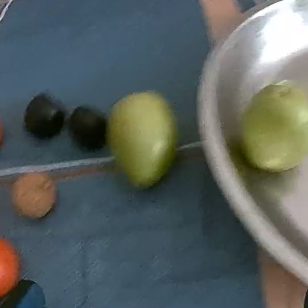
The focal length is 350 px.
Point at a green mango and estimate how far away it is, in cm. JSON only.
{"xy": [143, 137], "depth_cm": 17.1}
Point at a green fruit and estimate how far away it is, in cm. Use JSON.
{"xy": [278, 126], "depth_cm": 15.3}
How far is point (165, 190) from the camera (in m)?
0.19
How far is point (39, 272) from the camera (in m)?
0.18
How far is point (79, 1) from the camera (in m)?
0.28
